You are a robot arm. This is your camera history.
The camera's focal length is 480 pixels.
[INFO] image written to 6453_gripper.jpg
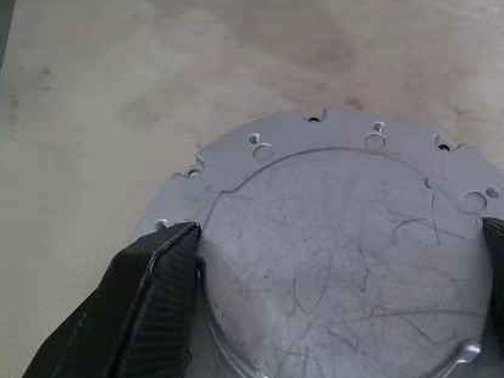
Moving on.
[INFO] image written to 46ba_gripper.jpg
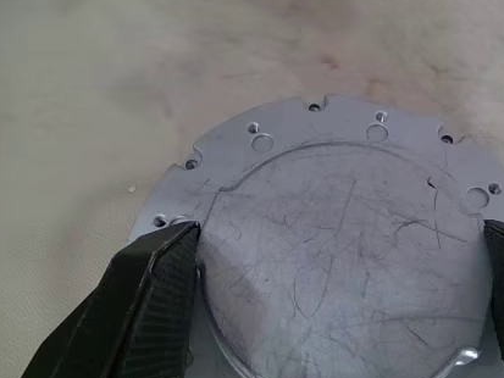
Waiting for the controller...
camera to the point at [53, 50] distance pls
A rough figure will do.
The depth is 17 cm.
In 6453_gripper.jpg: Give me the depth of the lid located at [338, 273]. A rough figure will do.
Close to 9 cm.
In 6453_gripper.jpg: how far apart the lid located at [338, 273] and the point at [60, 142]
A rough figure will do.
My estimate is 12 cm.
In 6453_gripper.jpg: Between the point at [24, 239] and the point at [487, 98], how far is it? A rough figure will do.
approx 16 cm
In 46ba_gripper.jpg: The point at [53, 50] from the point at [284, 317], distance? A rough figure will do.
I'd say 13 cm.
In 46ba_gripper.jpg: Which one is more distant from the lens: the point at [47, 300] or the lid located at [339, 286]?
The point at [47, 300], I'd say.
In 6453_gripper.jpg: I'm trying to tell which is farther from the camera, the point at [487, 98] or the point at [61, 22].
The more distant is the point at [61, 22].
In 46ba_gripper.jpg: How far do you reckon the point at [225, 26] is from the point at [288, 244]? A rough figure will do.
My estimate is 10 cm.
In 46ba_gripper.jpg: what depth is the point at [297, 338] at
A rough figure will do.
Somewhere near 9 cm.
